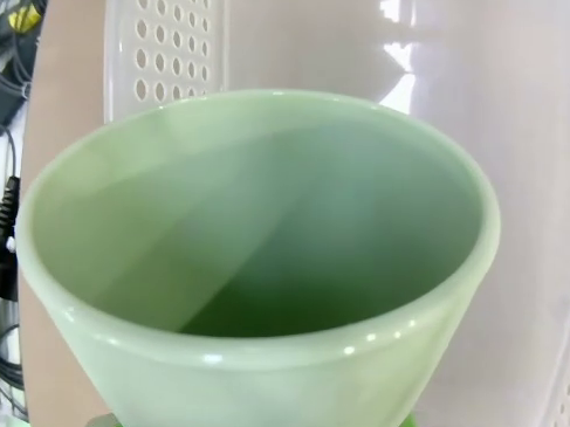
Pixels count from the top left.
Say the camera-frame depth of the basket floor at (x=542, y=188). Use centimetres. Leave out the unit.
19.3
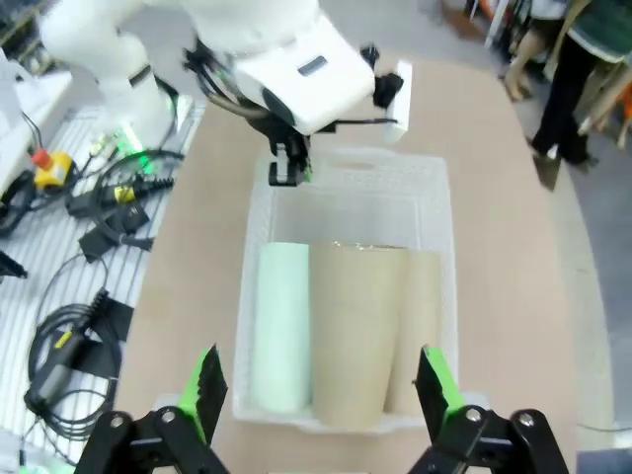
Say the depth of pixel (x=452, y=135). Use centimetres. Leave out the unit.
56.2
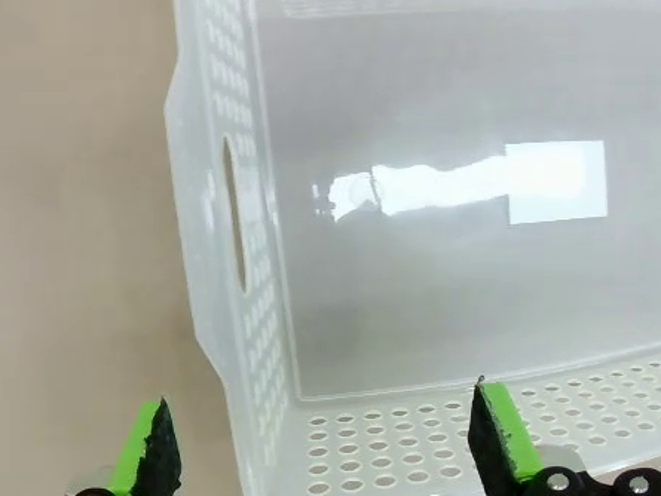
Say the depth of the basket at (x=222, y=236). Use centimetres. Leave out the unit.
15.9
